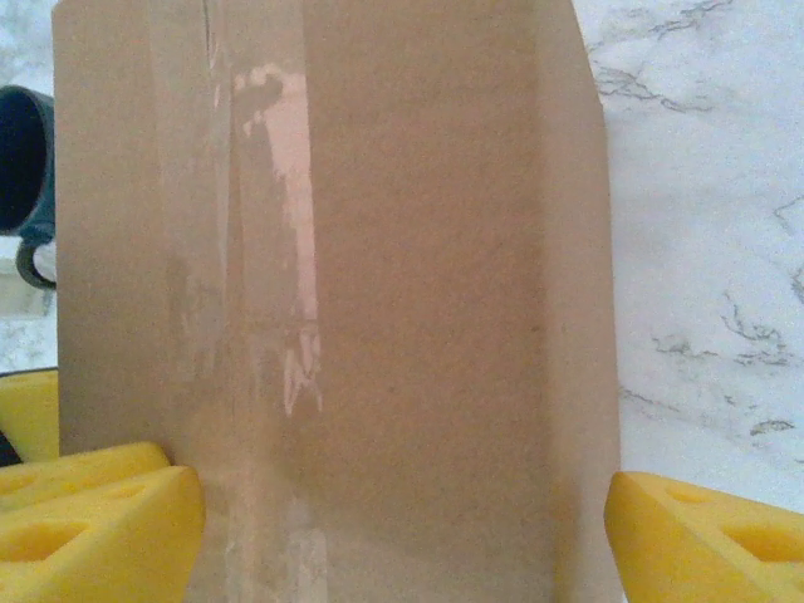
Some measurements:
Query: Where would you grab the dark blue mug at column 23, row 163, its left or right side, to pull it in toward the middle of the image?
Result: Right.
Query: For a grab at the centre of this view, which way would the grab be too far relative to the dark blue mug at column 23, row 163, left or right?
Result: Right.
